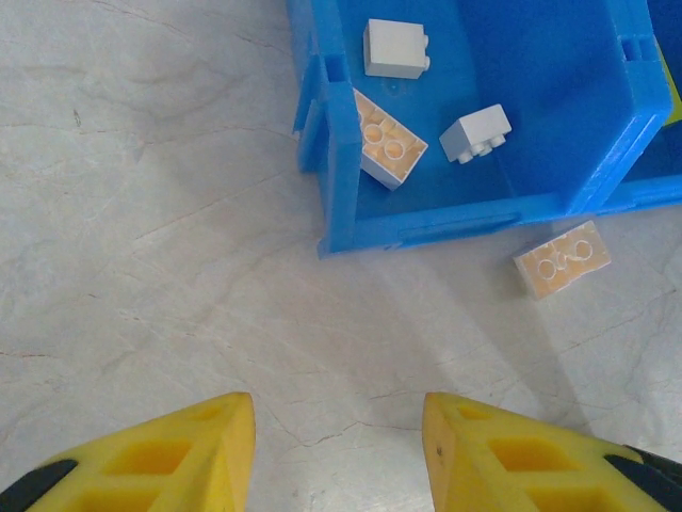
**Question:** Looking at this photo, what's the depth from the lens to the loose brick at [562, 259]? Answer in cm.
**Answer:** 27.6

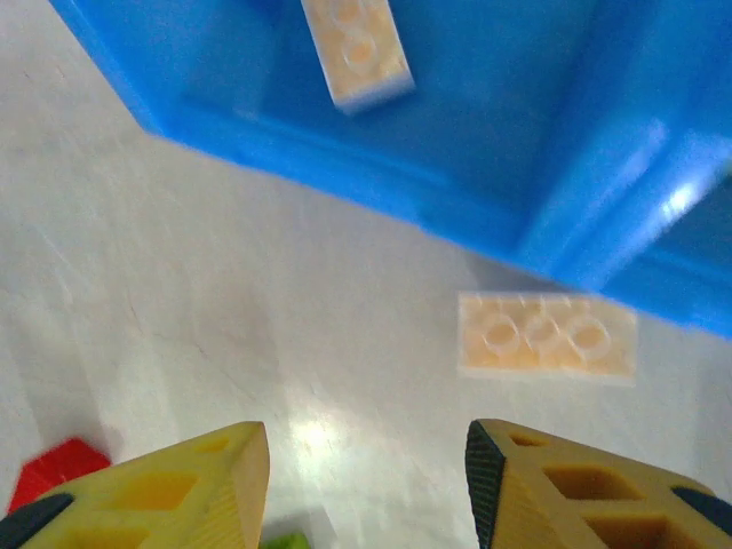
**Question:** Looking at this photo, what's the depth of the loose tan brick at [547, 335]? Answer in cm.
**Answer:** 17.2

